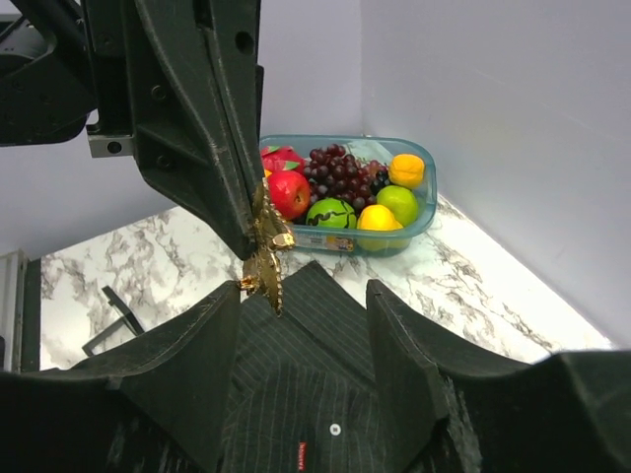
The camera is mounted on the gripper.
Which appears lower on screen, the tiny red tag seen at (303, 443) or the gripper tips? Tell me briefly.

In the shot, the tiny red tag seen at (303, 443) appears lower than the gripper tips.

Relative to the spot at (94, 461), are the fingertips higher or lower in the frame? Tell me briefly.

In the frame, the fingertips appear higher than the spot at (94, 461).

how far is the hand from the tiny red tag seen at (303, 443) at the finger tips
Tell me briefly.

My estimate: 12.1 inches.

